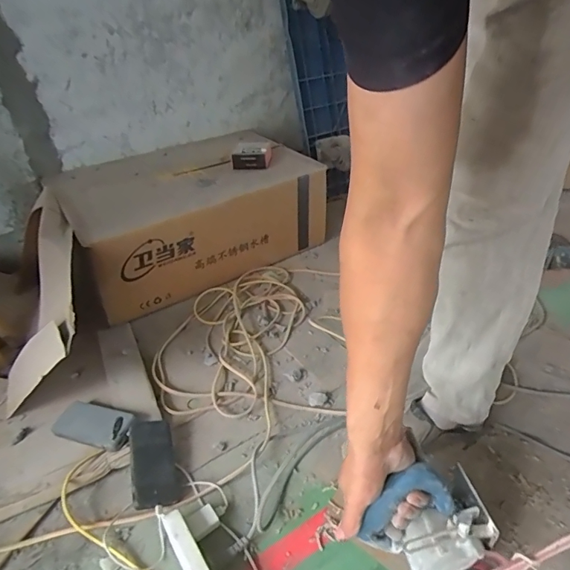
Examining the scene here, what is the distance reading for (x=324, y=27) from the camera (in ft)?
5.167

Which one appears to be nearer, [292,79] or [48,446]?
[48,446]

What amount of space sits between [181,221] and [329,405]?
58.2 centimetres

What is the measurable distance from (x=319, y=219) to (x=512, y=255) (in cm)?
83.5

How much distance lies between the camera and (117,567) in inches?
25.90

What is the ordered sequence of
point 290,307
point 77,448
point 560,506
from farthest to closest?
point 290,307, point 77,448, point 560,506

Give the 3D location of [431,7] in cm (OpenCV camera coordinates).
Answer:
(9.0, -17.0, 26.4)

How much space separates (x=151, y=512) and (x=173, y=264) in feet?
1.972

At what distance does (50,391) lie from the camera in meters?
0.929

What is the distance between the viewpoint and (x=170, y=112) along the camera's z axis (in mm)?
1536

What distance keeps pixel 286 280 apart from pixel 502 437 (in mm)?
685

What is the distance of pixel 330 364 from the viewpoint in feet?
3.237

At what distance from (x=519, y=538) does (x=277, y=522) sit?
1.227 feet

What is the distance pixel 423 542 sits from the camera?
518mm

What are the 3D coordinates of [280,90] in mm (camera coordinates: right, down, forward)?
(-19, -763, 1694)

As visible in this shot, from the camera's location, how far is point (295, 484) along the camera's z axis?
29.67 inches

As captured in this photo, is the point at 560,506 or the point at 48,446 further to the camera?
the point at 48,446

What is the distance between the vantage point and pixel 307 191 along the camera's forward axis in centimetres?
129.7

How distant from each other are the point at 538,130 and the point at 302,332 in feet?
2.303

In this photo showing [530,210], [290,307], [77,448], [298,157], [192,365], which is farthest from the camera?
[298,157]

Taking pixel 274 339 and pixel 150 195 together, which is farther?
pixel 150 195

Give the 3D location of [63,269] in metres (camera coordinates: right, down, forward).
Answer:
(-0.484, -0.035, 0.944)

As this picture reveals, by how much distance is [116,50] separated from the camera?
1.414m
